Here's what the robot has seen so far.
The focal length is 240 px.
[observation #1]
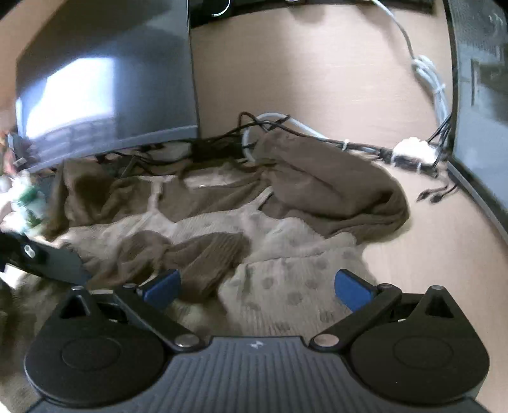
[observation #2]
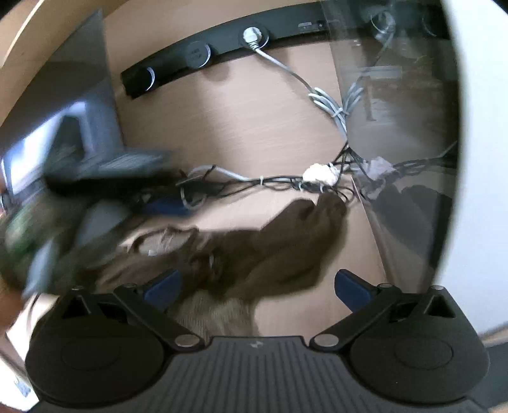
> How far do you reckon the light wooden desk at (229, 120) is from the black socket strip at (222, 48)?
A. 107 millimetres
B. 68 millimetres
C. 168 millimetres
C
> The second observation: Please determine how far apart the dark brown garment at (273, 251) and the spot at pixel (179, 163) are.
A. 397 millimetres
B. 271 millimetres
A
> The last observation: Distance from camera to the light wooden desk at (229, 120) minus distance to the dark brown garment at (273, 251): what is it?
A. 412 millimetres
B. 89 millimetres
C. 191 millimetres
C
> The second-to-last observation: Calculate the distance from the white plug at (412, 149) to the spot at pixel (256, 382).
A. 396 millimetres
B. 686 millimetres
A
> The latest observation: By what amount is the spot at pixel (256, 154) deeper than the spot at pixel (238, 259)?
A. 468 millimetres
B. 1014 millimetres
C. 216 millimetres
C
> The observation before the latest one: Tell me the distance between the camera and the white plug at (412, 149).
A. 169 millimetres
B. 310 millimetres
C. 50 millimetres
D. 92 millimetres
B
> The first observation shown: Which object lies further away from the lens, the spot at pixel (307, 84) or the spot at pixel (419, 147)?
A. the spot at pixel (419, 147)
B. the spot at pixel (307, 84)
B
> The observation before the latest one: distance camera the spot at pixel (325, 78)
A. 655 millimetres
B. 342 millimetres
B
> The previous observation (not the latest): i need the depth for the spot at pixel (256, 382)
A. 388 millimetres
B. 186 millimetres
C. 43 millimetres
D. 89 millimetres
C
